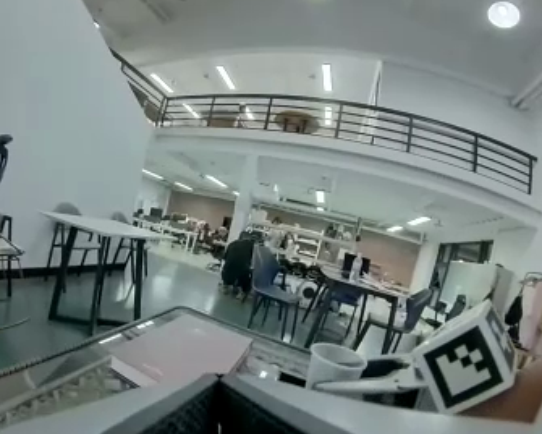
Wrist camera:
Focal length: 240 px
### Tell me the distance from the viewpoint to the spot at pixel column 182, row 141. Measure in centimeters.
472.6

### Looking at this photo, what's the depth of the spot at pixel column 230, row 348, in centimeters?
39.3

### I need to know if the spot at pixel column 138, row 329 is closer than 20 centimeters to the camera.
nope

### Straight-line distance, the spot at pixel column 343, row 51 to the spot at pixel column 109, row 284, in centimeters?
559.3

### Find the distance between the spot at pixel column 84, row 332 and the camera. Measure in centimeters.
116.5

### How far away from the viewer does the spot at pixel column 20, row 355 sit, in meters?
0.709

